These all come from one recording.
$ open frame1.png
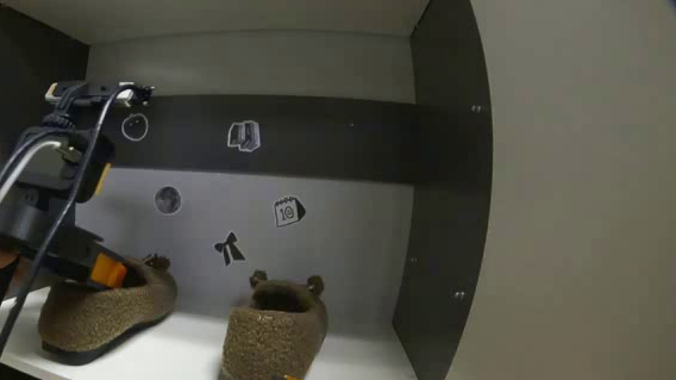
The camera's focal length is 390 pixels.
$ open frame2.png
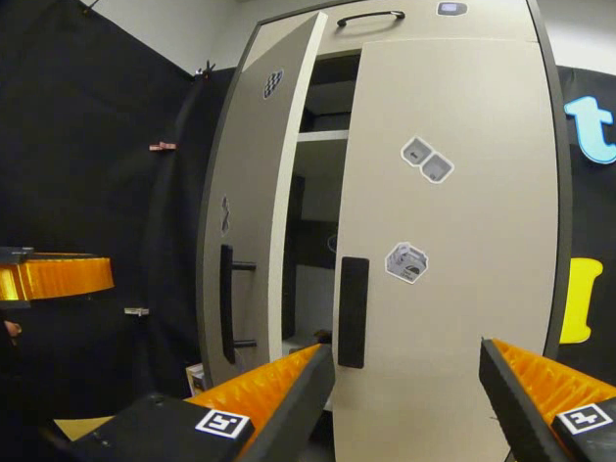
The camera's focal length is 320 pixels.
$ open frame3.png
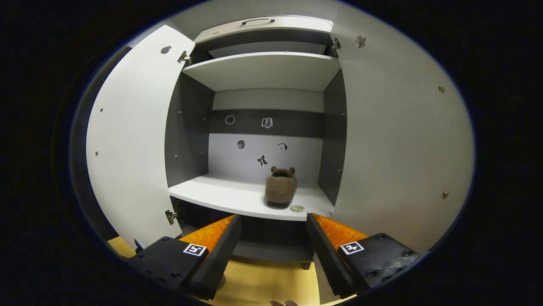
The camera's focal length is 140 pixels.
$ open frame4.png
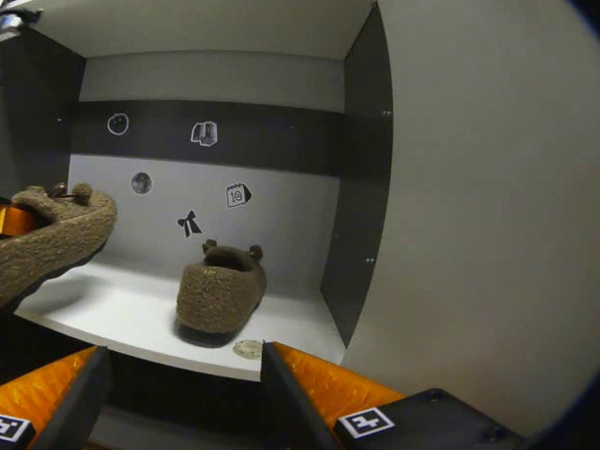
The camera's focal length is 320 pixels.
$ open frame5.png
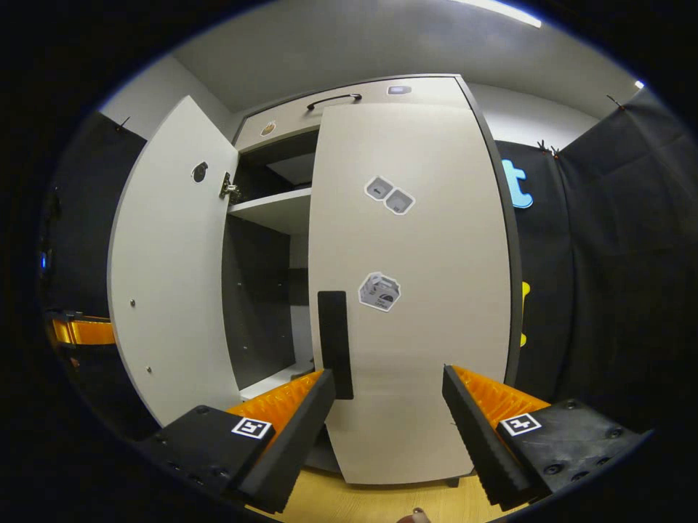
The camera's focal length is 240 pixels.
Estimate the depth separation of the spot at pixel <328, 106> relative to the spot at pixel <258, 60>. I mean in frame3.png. By about 12.8 cm.
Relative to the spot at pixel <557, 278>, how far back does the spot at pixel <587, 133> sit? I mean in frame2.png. Just about 39.3 cm.
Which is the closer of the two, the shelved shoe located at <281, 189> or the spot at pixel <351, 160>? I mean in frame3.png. That's the spot at pixel <351, 160>.
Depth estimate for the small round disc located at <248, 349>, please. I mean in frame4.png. Approximately 28.5 cm.
